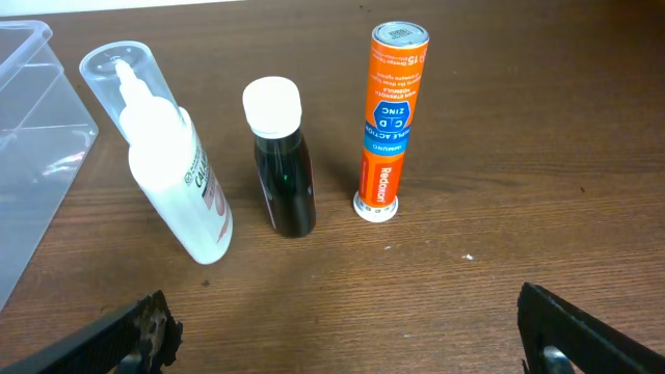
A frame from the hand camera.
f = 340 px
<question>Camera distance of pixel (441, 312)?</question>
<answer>~21.2 cm</answer>
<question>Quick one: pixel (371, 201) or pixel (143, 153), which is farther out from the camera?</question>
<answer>pixel (371, 201)</answer>
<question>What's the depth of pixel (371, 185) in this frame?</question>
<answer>~23.4 cm</answer>
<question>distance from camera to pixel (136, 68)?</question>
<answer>~15.1 cm</answer>
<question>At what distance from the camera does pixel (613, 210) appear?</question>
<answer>~25.9 cm</answer>
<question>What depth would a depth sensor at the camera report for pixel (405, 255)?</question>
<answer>~23.8 cm</answer>
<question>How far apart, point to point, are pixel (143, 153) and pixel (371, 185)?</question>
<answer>~13.9 cm</answer>
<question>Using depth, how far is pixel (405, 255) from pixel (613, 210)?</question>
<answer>~17.0 cm</answer>
